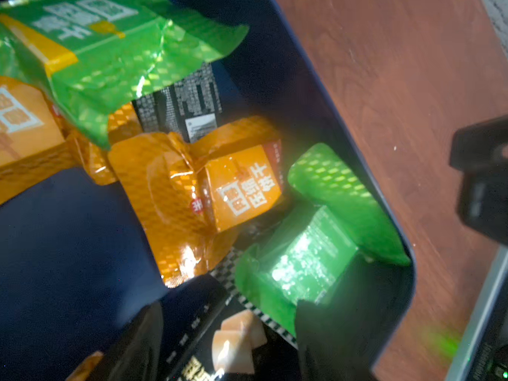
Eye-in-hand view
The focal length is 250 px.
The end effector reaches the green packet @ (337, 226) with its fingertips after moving 51 millimeters right, 9 millimeters up and 35 millimeters forward.
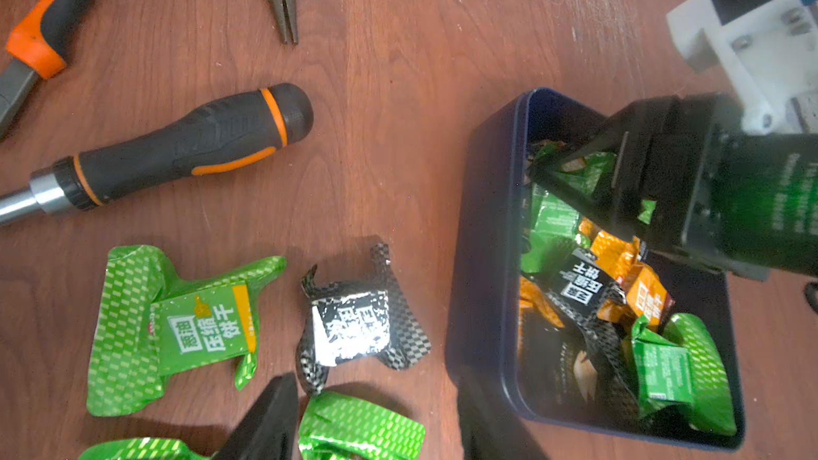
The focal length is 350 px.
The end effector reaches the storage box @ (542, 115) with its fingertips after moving 117 millimeters right, 17 millimeters up and 185 millimeters forward.
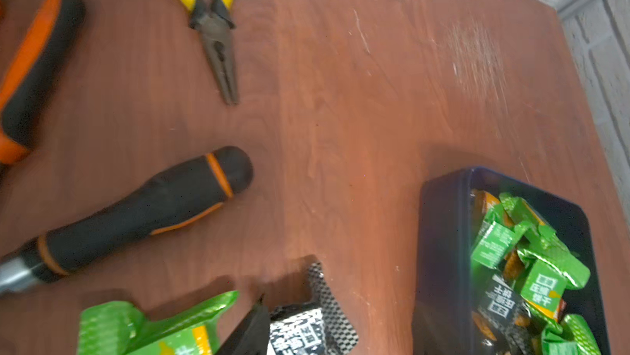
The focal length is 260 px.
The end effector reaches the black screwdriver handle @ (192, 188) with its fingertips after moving 92 millimeters left, 5 millimeters up and 75 millimeters forward.
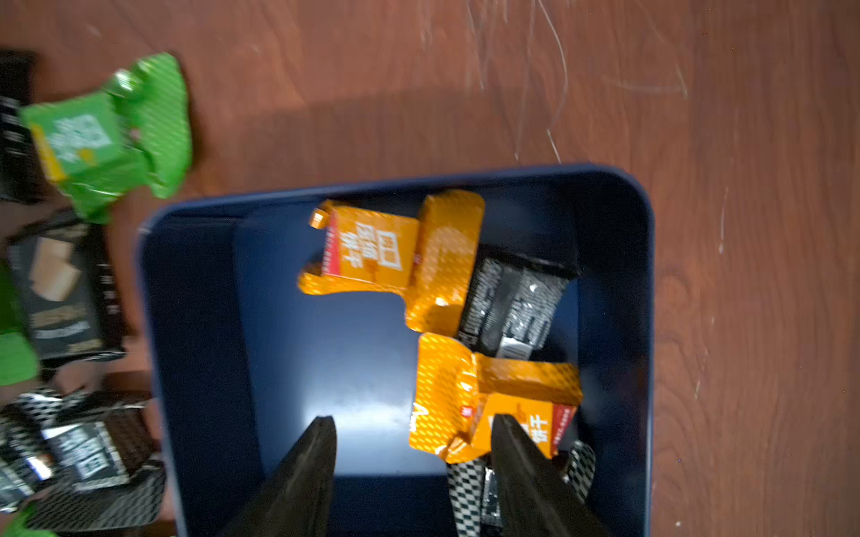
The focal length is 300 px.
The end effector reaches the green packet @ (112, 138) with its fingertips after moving 155 millimeters left, 73 millimeters up and 97 millimeters forward.
